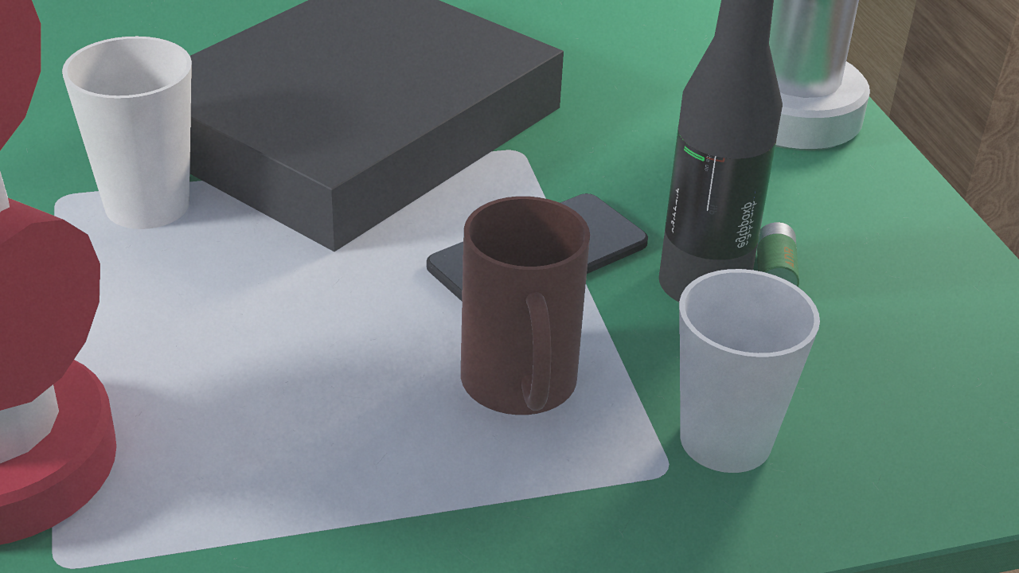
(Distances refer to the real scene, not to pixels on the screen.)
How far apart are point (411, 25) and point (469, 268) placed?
0.368 m

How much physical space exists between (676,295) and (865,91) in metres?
0.275

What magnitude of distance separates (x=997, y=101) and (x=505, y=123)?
1.008 metres

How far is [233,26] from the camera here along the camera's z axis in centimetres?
118.8

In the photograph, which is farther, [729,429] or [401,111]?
[401,111]

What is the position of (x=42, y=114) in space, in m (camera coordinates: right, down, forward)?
(-0.352, -0.129, 1.066)

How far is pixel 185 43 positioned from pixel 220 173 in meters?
0.225

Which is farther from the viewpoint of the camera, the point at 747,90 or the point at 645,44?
the point at 645,44

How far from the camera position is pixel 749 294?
791 mm

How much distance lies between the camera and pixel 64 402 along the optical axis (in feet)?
2.521

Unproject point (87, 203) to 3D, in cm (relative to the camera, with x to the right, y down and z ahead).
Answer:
(-29.1, -5.7, 97.7)

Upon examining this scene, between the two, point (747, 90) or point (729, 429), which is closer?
point (729, 429)

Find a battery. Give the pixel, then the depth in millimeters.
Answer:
(778, 252), 919 millimeters

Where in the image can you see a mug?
[522,303]

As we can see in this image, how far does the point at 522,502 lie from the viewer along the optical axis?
0.771m

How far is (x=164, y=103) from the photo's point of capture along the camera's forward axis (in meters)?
0.897

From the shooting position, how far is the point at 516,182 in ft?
3.339

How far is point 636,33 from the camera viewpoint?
3.960 ft

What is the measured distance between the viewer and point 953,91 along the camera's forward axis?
1.907 meters
